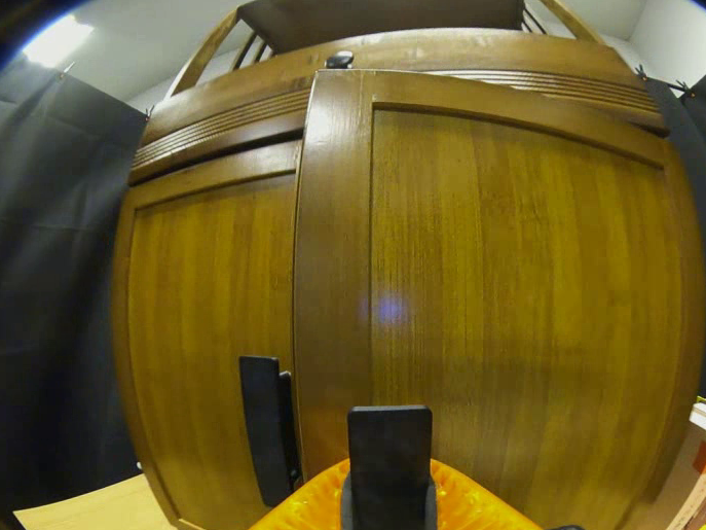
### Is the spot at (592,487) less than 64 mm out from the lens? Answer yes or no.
No

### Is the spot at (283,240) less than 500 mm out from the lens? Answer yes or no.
Yes

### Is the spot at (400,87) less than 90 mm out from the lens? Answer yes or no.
No

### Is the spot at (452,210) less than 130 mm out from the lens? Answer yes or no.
No

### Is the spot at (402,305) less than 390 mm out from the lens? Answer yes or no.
Yes

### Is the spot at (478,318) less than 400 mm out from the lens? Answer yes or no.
Yes

